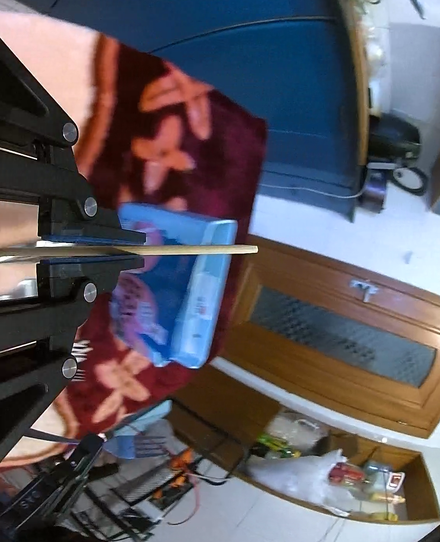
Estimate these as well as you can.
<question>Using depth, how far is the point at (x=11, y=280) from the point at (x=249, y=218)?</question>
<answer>45.3 centimeters</answer>
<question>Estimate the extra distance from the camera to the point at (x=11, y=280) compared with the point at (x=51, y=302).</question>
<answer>10.1 centimeters</answer>
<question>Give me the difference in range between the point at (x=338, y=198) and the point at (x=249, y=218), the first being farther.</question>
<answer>64.9 centimeters</answer>
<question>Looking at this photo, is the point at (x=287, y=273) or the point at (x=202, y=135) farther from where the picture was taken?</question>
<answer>the point at (x=287, y=273)</answer>
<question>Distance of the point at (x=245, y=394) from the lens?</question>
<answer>123.7 centimeters</answer>
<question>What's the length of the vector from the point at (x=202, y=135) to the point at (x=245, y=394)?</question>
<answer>130.4 centimeters</answer>
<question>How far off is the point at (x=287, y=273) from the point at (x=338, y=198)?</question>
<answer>55.5 centimeters</answer>
